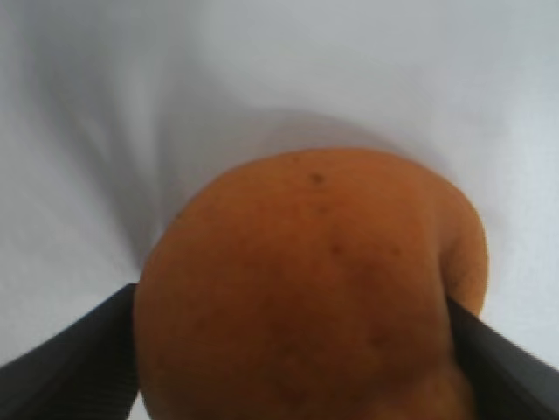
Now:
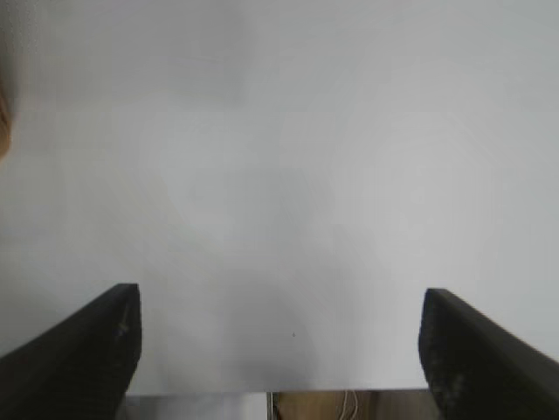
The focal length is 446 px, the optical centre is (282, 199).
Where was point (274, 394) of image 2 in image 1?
out of view
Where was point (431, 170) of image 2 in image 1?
out of view
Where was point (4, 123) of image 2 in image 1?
out of view
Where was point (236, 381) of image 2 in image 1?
out of view
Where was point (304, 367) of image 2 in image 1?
out of view
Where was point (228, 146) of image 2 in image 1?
out of view
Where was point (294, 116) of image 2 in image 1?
out of view
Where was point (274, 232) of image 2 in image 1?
out of view
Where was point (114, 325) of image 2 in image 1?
on the gripper
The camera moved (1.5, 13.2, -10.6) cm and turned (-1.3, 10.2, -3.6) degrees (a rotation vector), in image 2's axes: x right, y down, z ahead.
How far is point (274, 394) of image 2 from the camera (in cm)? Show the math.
Same point in image 1: out of view, so can't triangulate
Depth ≈ 33.0 cm
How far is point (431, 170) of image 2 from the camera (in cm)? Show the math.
Same point in image 1: out of view, so can't triangulate
Depth ≈ 27.9 cm
